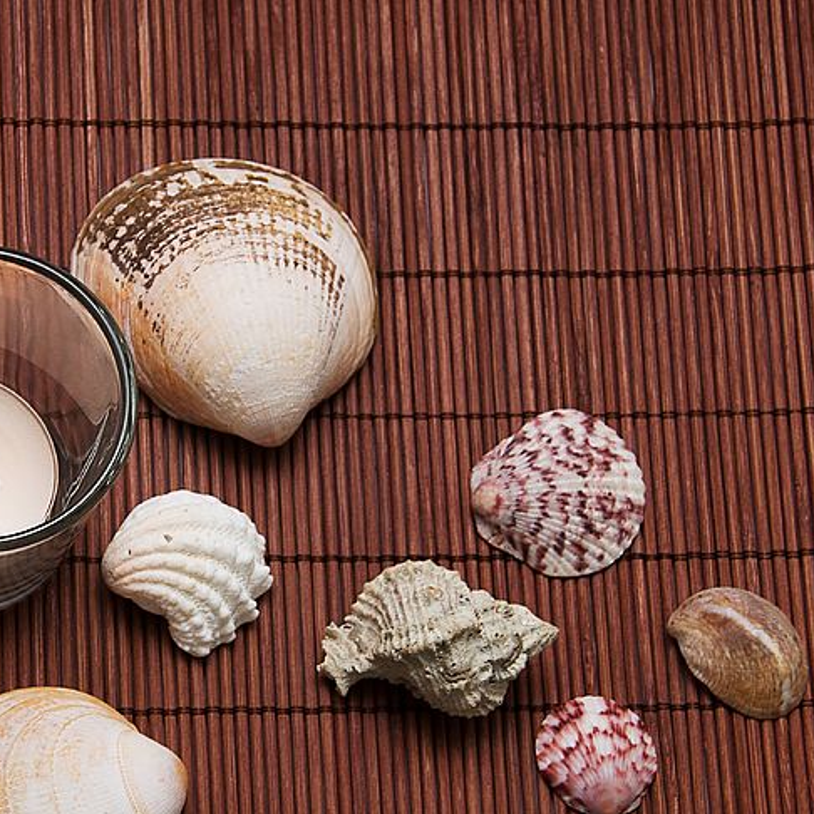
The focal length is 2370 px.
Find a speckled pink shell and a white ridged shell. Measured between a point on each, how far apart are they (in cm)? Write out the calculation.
Speckled pink shell: at (560, 494), depth ≈ 44.2 cm
White ridged shell: at (233, 290), depth ≈ 43.5 cm
Gap in the image plane ≈ 7.1 cm
Depth gap = 44.2 - 43.5 = 0.7 cm
Total distance = √(gap in the image plane² + depth gap²) = √(7.1² + 0.7²) = 7.1 cm
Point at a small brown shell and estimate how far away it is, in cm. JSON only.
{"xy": [742, 650], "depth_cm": 43.9}
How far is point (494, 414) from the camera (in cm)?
45.2
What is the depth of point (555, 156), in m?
0.462
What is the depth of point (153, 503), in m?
0.435
